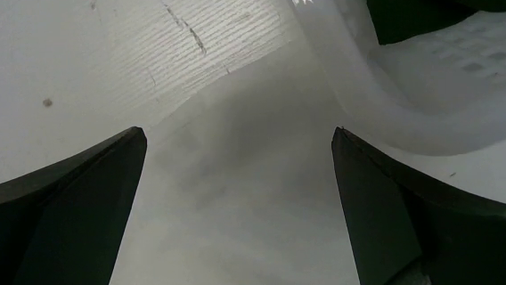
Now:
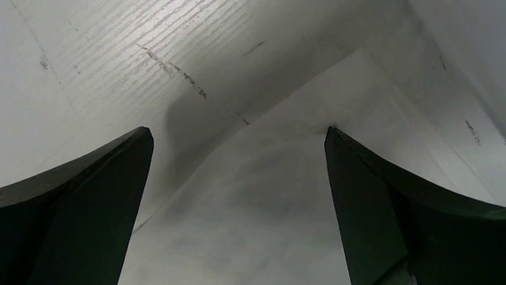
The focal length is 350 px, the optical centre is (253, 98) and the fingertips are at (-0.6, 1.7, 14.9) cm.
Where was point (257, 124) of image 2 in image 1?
[237, 75]
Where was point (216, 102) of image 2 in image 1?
[210, 54]
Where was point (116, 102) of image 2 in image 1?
[137, 41]
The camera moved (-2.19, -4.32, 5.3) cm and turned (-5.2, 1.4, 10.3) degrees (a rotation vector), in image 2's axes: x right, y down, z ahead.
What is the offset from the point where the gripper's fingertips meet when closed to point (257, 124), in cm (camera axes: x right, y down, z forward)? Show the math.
Match in image 1: (237, 75)
Lens distortion: small
Without the rotation = (237, 75) rotated by (5.2, -1.4, -10.3) degrees = (221, 47)
Shift in y = 47 - 124 = -77 px
Pixels from centre = 47 - 98 = -51 px
Depth = (focal length * move down - pixels from centre * move ahead) / shift = (350 * (-4.32) - (-51) * 5.3) / (-77) = (-1512 - (-270.3)) / (-77) = -1241.7 / (-77) = 16.1 cm
Right of the camera = (x - centre x) * depth / focal length = (257 - 253) * 16.1 / 350 = 0.2 cm
Down from the camera = (y - centre y) * depth / focal length = (124 - 98) * 16.1 / 350 = 1.2 cm
Offset = (right, down, depth) - fingertips = (0.2, 1.2, 16.1) - (-0.6, 1.7, 14.9) = (0.8, -0.5, 1.2) cm
Between the fingers? maybe
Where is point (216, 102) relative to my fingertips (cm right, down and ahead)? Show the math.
Match in image 1: (210, 54)
Lens distortion: small
Without the rotation = (210, 54) rotated by (5.2, -1.4, -10.3) degrees = (190, 31)
Shift in y = 31 - 102 = -71 px
Pixels from centre = 31 - 98 = -67 px
Depth = (focal length * move down - pixels from centre * move ahead) / shift = (350 * (-4.32) - (-67) * 5.3) / (-71) = (-1512 - (-355.1)) / (-71) = -1156.9 / (-71) = 16.3 cm
Right of the camera = (x - centre x) * depth / focal length = (216 - 253) * 16.3 / 350 = -1.7 cm
Down from the camera = (y - centre y) * depth / focal length = (102 - 98) * 16.3 / 350 = 0.2 cm
Offset = (right, down, depth) - fingertips = (-1.7, 0.2, 16.3) - (-0.6, 1.7, 14.9) = (-1.1, -1.5, 1.4) cm
Between the fingers? no
